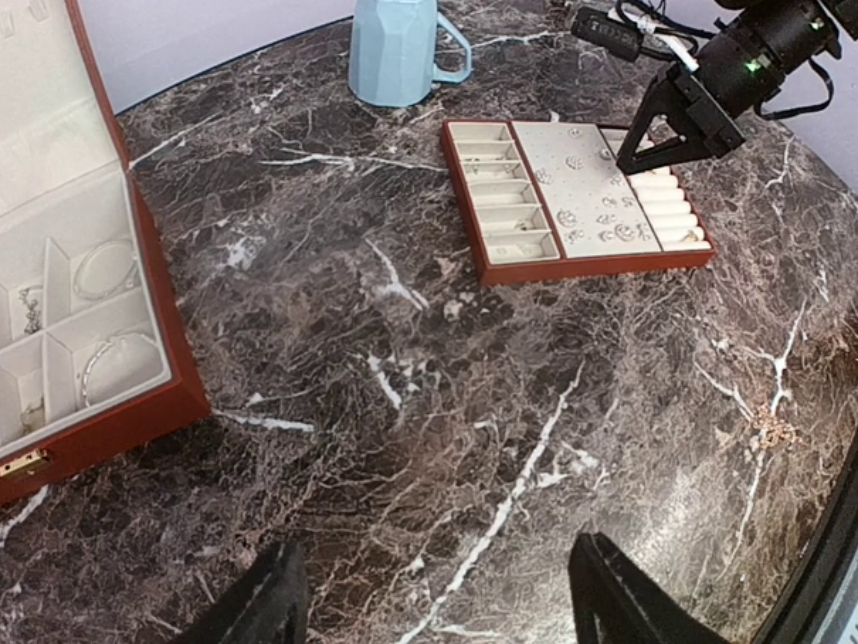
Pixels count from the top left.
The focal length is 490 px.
Estimate the gripper-frame move that brings the fingertips to the box at pixel <549, 207>. (Unit: mm) Use signs: + is right and down and forward.
88, -9, 298
